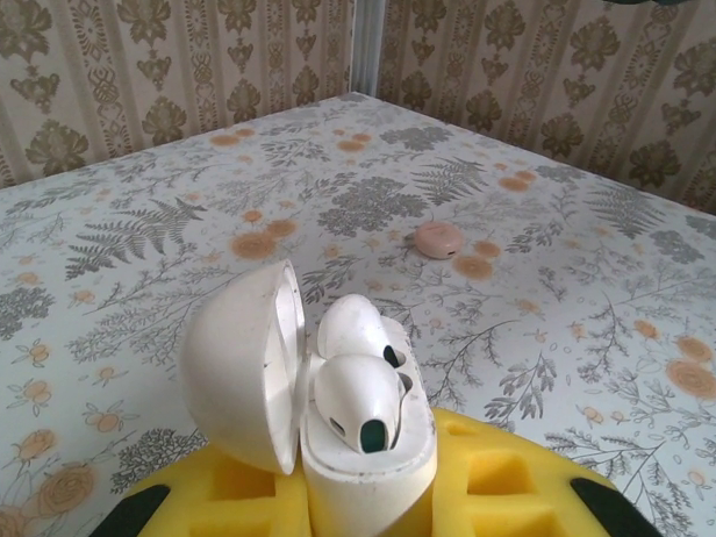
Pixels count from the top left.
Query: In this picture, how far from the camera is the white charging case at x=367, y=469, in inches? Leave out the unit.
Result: 2.3
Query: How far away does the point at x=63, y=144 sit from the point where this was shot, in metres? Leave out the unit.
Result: 0.536
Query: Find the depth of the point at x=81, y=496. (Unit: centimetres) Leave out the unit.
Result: 25.2
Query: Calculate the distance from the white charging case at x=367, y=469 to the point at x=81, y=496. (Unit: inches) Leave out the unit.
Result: 10.5
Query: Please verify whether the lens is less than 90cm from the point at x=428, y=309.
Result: Yes.
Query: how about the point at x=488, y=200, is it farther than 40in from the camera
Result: No.
